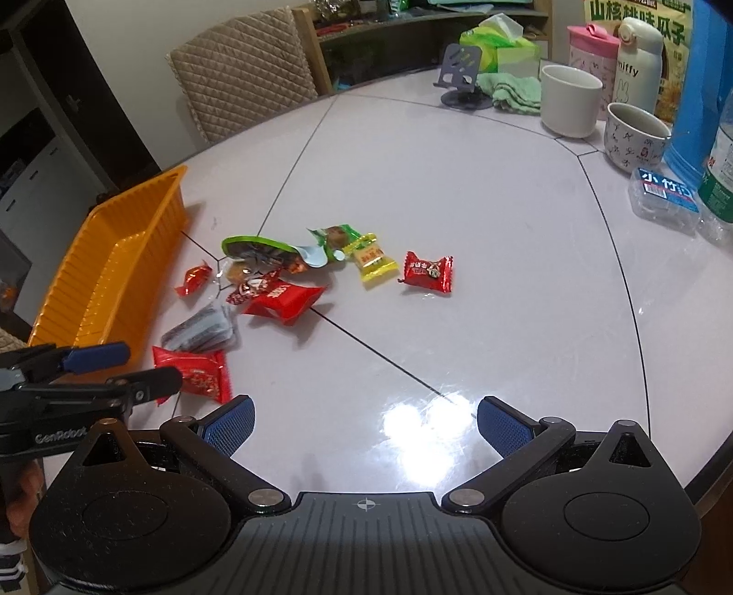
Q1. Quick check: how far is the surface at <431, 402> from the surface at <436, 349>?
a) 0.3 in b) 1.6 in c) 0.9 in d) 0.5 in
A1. b

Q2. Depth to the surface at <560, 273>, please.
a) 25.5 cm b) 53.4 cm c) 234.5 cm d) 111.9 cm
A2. a

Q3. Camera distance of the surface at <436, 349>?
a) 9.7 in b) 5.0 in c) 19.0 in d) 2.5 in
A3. a

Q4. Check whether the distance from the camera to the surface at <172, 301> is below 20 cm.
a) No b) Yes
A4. a

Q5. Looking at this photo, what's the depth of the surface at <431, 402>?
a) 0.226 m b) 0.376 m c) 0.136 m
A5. a

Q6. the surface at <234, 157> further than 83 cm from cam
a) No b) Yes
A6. a

